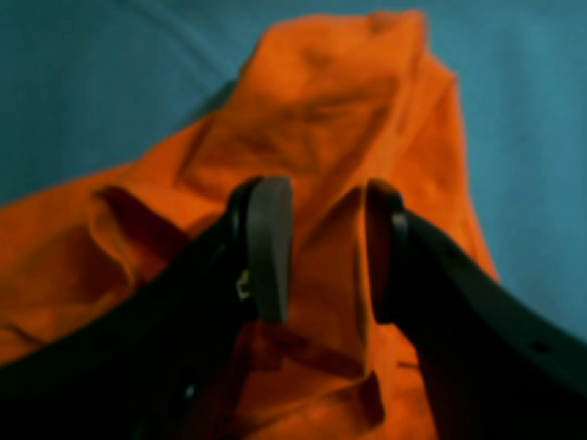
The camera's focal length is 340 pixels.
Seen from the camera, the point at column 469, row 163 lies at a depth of 17.0 cm.
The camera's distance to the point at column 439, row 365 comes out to 7.3 cm.
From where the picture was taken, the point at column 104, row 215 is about 13.3 cm away.
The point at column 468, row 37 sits 17.7 cm from the camera.
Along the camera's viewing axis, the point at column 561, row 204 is 16.6 cm out.
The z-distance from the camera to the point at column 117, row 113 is 18.1 cm.
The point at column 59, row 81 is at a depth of 18.4 cm.
